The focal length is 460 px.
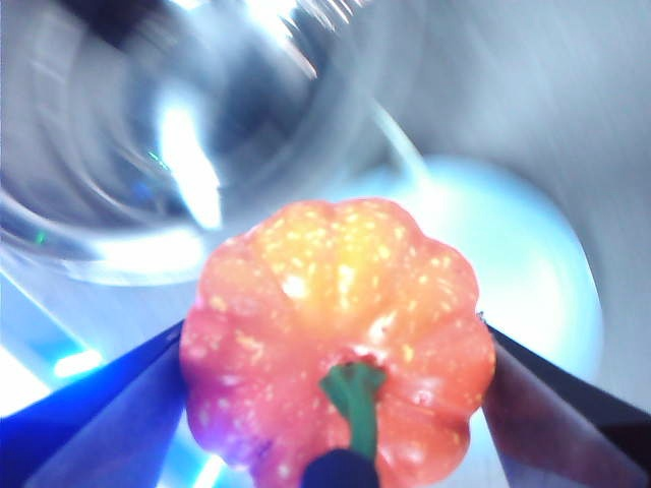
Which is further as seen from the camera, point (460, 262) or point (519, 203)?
point (519, 203)

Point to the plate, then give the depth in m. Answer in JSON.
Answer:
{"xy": [509, 255], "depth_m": 0.322}

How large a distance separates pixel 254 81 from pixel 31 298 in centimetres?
23.4

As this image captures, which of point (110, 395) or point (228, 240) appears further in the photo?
point (228, 240)

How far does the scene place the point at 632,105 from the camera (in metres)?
0.319

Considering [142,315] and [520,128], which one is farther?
[142,315]

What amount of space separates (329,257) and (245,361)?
29 mm

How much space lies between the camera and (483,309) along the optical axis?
326 mm

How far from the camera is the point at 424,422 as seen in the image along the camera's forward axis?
10.2 cm

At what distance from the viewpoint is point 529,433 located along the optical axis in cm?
10.6

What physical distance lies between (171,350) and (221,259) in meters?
0.026

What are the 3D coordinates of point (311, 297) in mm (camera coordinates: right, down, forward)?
(-5, 12, 99)

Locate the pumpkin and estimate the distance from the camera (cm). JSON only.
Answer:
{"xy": [342, 337], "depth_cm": 9.9}

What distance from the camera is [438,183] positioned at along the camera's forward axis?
0.308 metres

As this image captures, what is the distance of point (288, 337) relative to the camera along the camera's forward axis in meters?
0.100

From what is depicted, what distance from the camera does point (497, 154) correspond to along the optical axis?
1.068 ft

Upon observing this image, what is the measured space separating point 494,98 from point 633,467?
29.3cm

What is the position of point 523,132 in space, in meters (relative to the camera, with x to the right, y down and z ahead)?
(0.133, -0.077, 0.324)

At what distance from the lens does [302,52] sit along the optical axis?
1.068 feet
